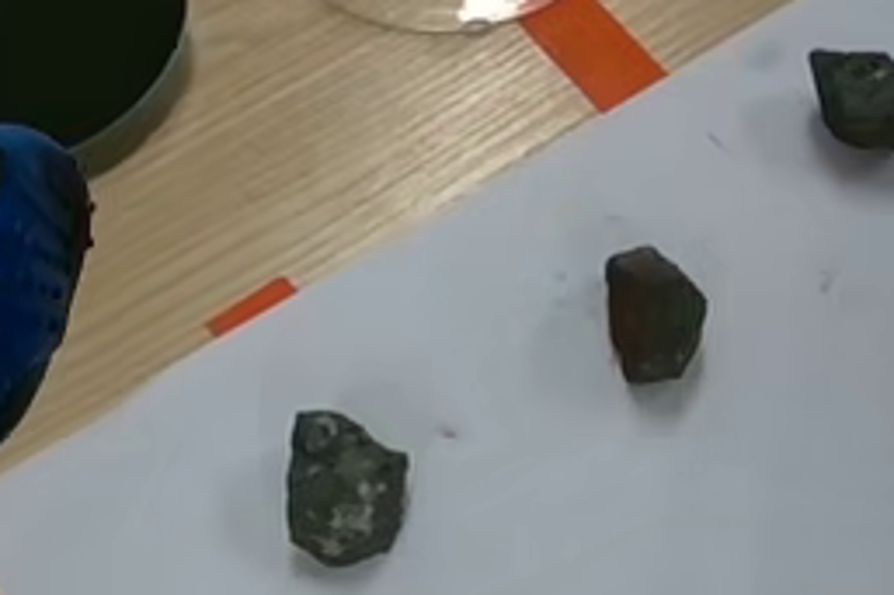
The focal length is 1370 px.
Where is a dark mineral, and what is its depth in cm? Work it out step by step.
Pixel: (342, 474)
Opposite edges: (340, 566), (351, 424)
Size in pixels = √((351 - 340)² + (566 - 424)²) = 142 px
Real size ≈ 2.7 cm
Distance from the camera = focal length · real size / size in pixels = 1370 · 2.7 / 142 = 26.0 cm
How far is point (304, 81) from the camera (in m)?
0.326
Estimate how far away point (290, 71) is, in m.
0.328
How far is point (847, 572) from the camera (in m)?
0.261
